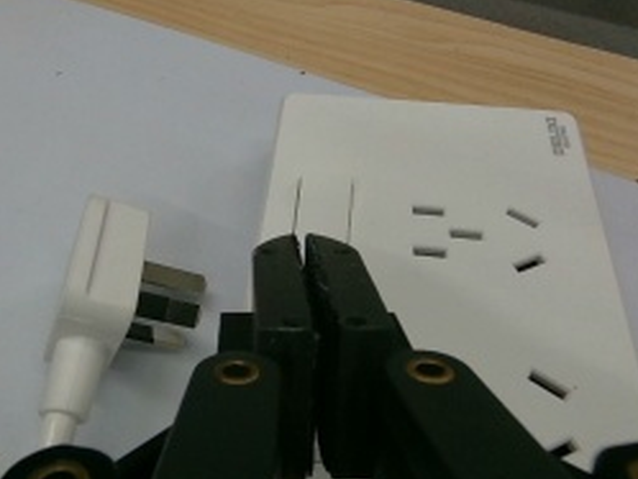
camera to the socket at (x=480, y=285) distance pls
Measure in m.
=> 0.13 meters
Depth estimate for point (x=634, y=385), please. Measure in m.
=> 0.12 meters
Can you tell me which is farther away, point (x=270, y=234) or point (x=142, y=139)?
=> point (x=142, y=139)
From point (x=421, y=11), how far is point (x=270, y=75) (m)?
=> 0.11 meters
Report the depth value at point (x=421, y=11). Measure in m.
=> 0.28 meters
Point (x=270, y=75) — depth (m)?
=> 0.21 meters
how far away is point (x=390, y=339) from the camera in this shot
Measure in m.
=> 0.08 meters
